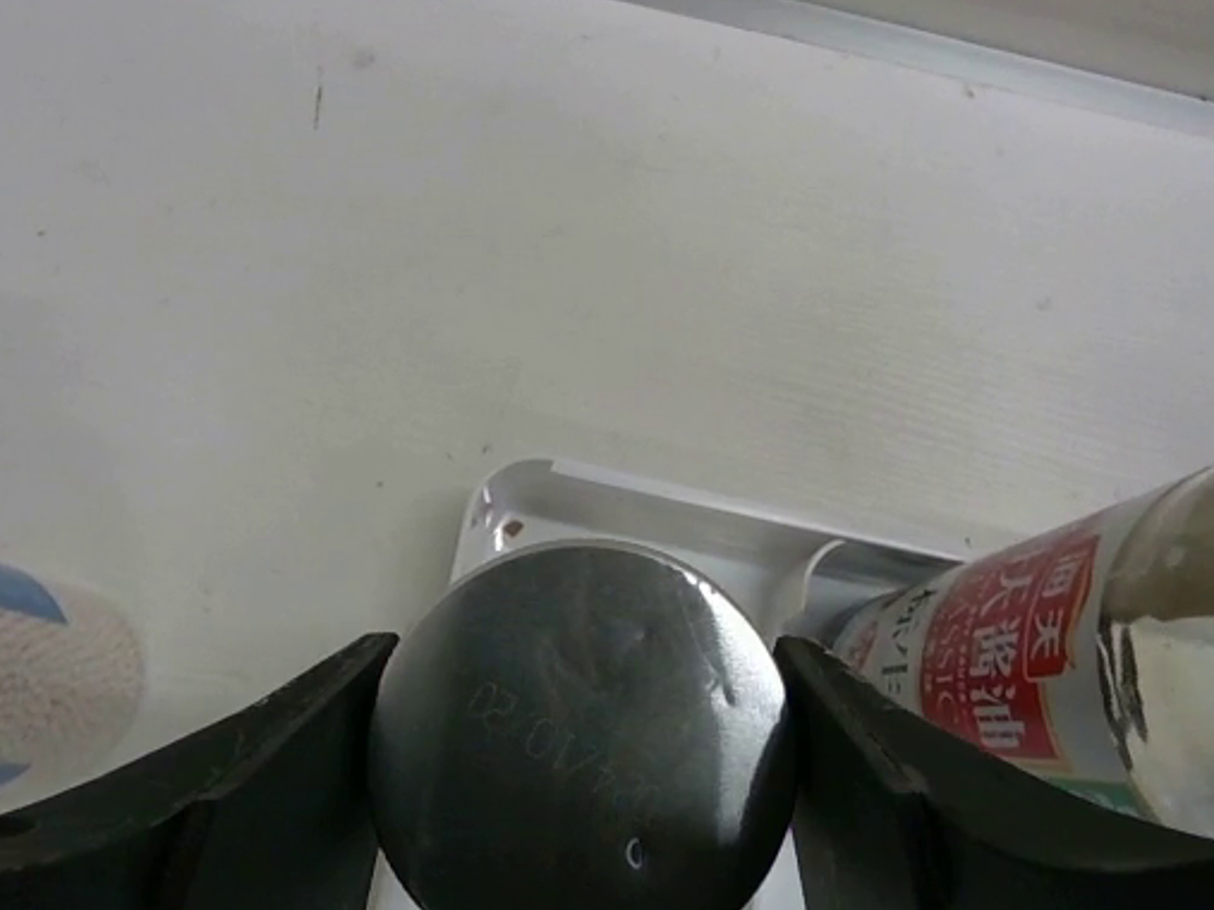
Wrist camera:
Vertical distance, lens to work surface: 11.2 inches
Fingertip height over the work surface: 5.3 inches
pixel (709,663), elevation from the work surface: 6.6 inches
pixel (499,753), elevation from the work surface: 6.6 inches
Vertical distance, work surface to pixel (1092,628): 6.1 inches
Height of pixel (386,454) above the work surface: 0.0 inches
